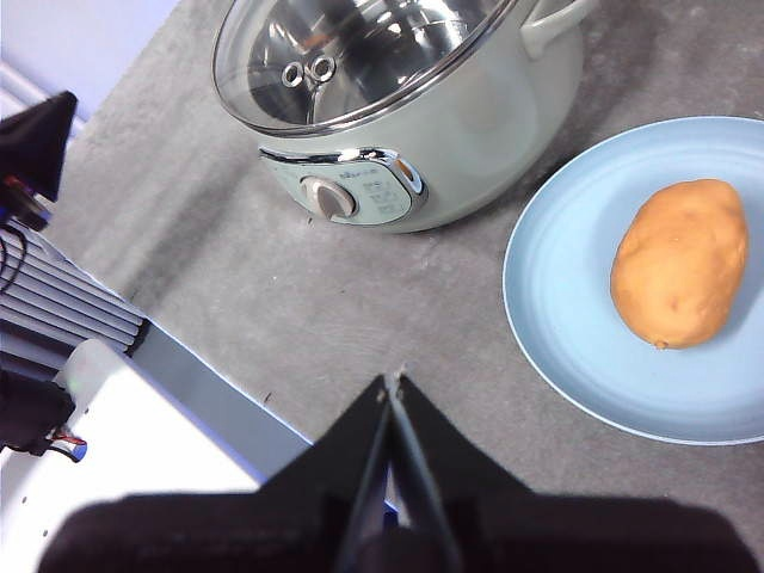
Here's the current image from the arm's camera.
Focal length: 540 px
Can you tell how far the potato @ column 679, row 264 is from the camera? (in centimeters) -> 26.8 centimeters
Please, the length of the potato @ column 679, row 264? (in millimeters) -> 91 millimeters
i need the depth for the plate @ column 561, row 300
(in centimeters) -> 34.2 centimeters
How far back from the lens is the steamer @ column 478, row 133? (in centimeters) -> 32.6 centimeters
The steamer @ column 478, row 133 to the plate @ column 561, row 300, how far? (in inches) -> 4.6 inches
